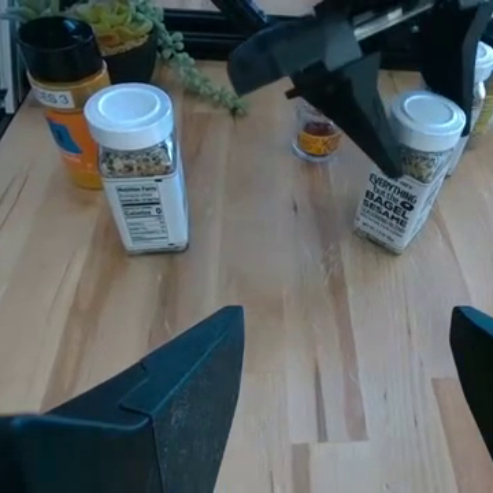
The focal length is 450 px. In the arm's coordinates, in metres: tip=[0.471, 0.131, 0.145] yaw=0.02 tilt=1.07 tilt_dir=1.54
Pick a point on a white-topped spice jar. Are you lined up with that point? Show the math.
White-topped spice jar: at (128, 110)
Where the gripper would land if it went straight down: (301, 483)
Gap right in the image ~ -0.103 m
Gap up in the image ~ 0.151 m
Image right, in the arm's axes = (cos(yaw), sin(yaw)) = (cos(0.02), sin(0.02)) = (1.000, 0.020)
Image up, in the arm's axes = (-sin(yaw), cos(yaw)) = (-0.020, 1.000)
Move = gap right * image right + gap up * image up = -0.103 * (1.000, 0.020) + 0.151 * (-0.020, 1.000) = (-0.106, 0.149) m
New position = tip + move = (0.471, 0.131) + (-0.106, 0.149) = (0.365, 0.280) m
Distance to move = sqrt((-0.106)**2 + 0.149**2) = 0.183 m
Lined up (within 0.02 m)? 0.183 >= 0.02, so no
